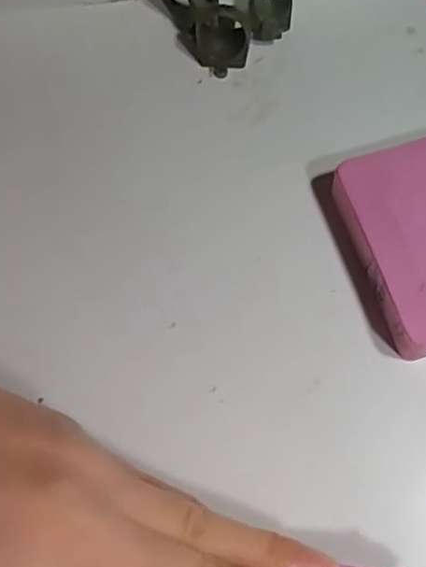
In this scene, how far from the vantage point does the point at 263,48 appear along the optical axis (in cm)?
29.1

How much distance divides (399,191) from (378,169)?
1.3 centimetres

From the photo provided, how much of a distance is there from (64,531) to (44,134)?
0.24 m

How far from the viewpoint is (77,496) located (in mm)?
146

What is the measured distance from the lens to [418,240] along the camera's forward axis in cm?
22.4

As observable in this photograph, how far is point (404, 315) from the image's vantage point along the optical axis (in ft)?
0.70

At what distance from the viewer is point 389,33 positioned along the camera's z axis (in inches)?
11.23

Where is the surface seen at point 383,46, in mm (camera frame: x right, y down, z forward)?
(84, -116, 283)

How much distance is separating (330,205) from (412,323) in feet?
0.23

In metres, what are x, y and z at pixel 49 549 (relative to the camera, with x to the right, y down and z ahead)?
(-0.036, 0.060, 0.138)

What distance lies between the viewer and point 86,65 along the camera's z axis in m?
0.31

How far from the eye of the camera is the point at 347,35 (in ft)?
0.95

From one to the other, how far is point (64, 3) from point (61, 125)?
0.06 metres

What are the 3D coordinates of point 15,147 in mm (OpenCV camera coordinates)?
(-103, -72, 335)

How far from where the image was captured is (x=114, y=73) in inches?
12.14

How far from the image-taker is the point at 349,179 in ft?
0.77
